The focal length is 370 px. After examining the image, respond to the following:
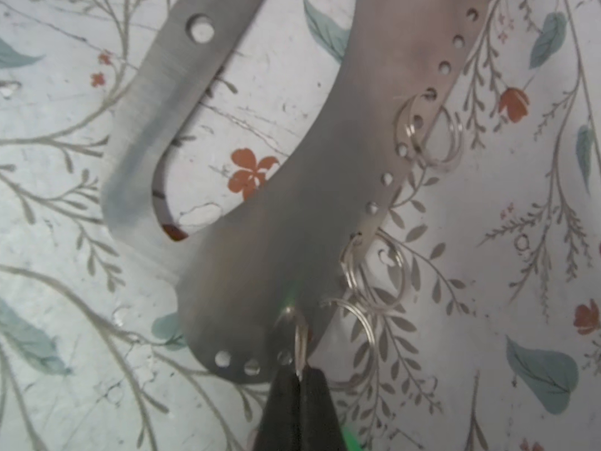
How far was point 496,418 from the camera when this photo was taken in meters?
0.138

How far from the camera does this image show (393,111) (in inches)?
4.67

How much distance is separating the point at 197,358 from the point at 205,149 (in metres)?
0.058

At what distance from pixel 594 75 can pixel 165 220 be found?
0.158 meters

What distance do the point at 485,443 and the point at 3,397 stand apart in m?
0.149

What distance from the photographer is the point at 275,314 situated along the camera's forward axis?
0.118 metres

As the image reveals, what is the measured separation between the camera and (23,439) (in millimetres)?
109

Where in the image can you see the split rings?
(428, 135)

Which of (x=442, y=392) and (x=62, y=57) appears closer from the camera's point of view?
(x=62, y=57)

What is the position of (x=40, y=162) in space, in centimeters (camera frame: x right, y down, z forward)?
(-7.2, -1.7, 10.2)

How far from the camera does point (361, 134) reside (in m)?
0.117

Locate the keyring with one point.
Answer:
(301,336)

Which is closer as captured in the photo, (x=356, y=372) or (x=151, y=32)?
(x=151, y=32)

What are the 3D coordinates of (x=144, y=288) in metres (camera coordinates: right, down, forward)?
(-0.045, 0.016, 0.111)

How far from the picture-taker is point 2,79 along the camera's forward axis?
0.097 metres

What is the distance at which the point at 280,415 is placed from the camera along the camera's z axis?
0.081m

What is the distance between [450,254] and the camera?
0.421 ft

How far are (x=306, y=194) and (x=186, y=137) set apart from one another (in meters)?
0.039
